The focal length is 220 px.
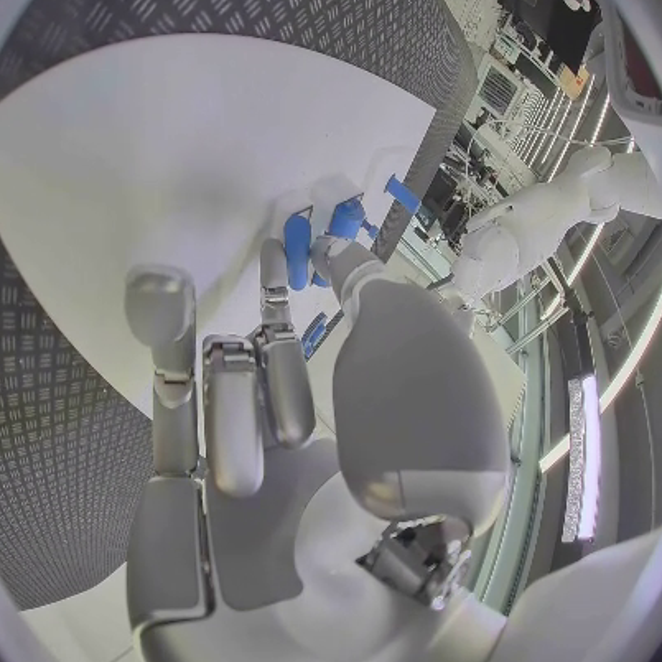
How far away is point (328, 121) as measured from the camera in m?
0.100

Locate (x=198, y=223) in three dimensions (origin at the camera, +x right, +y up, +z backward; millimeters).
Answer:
(-55, 35, -77)

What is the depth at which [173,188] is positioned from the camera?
5.9cm

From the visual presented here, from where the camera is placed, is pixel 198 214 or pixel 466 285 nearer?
pixel 198 214

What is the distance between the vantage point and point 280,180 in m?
0.102

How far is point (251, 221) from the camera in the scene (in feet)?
0.338

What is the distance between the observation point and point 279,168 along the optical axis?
9.6cm

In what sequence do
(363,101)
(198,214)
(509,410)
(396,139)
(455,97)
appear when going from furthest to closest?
(509,410), (455,97), (396,139), (363,101), (198,214)

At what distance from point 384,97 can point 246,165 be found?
0.119 metres

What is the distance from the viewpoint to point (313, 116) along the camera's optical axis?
0.090m

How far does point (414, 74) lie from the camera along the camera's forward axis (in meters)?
0.133

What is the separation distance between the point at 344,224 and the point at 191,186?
0.317ft

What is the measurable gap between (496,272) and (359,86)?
326 mm

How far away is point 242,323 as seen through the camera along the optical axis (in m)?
0.158

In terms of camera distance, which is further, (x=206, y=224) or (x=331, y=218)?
(x=331, y=218)

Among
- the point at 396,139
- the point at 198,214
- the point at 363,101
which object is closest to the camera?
the point at 198,214

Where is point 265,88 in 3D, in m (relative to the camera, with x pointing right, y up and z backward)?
(-0.024, 0.074, -0.062)

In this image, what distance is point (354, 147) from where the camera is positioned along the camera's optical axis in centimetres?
13.6

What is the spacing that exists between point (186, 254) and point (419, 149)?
329 mm

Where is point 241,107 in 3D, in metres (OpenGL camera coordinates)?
(-0.032, 0.065, -0.060)

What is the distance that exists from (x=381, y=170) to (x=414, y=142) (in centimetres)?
8.5

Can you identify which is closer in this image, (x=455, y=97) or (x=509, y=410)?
(x=455, y=97)

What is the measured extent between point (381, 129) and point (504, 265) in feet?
0.932
